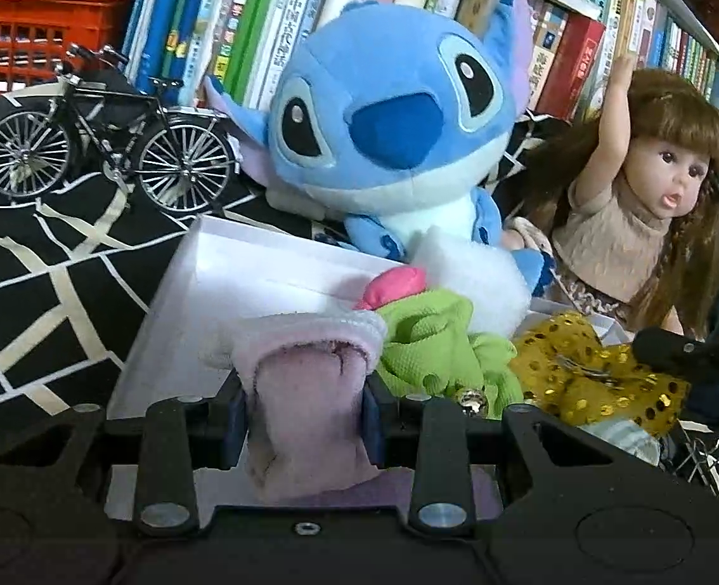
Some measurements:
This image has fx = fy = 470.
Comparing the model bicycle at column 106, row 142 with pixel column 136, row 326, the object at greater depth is the model bicycle at column 106, row 142.
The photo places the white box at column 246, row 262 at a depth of 25.2 cm.
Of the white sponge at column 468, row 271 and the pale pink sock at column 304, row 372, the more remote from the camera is the white sponge.
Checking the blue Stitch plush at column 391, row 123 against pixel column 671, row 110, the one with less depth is the blue Stitch plush at column 391, row 123.
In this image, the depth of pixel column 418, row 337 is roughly 18.5 cm.
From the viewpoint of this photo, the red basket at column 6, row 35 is 22.5 cm away.
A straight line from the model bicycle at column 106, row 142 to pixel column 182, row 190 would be 6.3 cm long.
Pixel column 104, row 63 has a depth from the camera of 25.1 cm.
